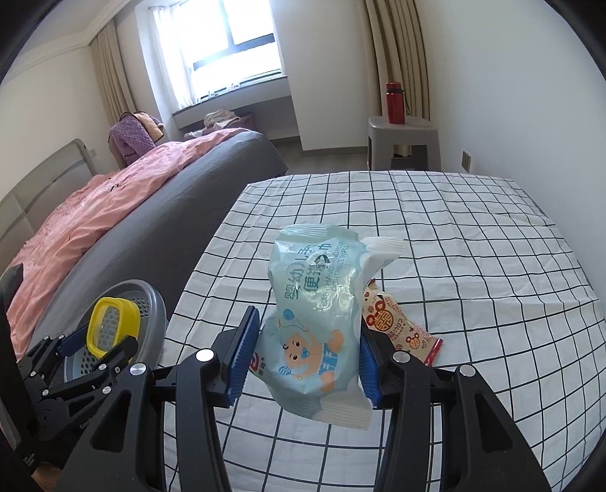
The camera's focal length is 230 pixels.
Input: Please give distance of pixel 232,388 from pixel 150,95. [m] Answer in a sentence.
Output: They're about 2.847 m apart.
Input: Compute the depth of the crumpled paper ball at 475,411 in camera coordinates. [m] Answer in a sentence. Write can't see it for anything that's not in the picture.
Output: can't see it
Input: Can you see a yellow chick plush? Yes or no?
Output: no
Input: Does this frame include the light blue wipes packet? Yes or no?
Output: yes
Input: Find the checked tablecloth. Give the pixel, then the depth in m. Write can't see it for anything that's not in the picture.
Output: 436,235, 0.313 m
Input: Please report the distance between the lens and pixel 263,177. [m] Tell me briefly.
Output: Approximately 1.040 m.
